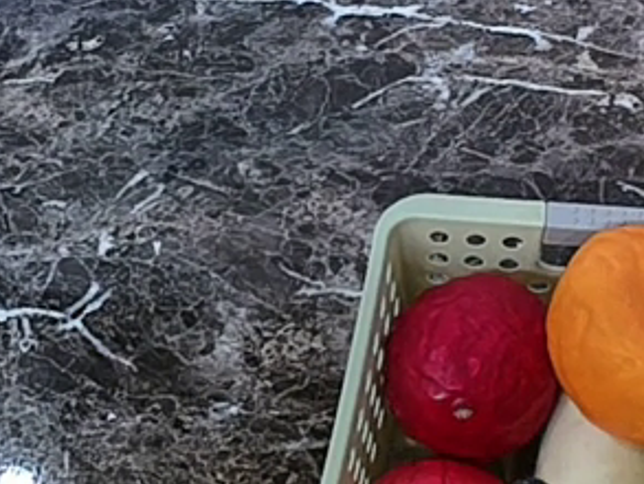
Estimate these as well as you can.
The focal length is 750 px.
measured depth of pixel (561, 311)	25.2 centimeters.
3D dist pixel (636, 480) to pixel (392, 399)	9.6 centimeters.
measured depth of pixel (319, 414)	34.1 centimeters.
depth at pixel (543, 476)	26.6 centimeters.
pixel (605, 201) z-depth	37.4 centimeters.
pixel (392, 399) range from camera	27.8 centimeters.
